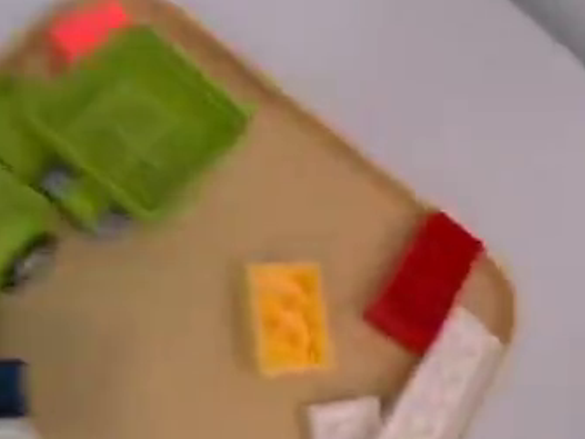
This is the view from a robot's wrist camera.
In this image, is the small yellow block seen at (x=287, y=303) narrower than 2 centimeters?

no

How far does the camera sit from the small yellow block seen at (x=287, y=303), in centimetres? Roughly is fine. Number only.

31

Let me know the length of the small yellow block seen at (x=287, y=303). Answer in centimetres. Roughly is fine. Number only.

5

